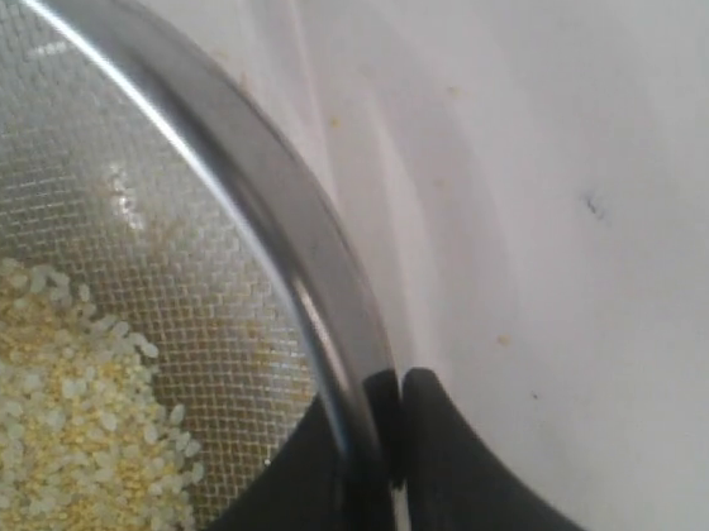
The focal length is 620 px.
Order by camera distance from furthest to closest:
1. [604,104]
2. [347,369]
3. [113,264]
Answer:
[113,264] → [604,104] → [347,369]

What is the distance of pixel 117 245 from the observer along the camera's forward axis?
14.1cm

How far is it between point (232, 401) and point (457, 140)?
0.07m

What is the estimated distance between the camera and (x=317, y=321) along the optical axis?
8.2 centimetres

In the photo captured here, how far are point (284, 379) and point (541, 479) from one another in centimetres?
6.4

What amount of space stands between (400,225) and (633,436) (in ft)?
0.22

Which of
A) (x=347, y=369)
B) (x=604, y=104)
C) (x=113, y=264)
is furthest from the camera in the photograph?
(x=113, y=264)

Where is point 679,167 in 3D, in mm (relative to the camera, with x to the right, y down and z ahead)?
(62, -19, 118)

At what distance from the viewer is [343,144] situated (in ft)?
0.45

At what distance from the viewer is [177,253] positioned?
0.451 feet

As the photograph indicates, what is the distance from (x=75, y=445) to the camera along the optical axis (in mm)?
147

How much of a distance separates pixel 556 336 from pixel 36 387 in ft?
0.39

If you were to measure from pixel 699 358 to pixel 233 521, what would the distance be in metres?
0.10

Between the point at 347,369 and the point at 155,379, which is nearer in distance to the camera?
the point at 347,369

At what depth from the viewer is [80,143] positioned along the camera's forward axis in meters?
0.14

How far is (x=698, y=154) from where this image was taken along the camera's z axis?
116mm

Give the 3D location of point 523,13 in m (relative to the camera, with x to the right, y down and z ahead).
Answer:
(0.032, -0.049, 0.119)

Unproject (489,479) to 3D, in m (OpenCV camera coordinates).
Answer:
(0.017, 0.028, 0.081)

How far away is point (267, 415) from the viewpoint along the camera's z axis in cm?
13.5

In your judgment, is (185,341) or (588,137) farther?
(185,341)

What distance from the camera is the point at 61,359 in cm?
14.6

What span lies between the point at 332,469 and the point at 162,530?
8.4cm

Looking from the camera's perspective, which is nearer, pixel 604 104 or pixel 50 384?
pixel 604 104
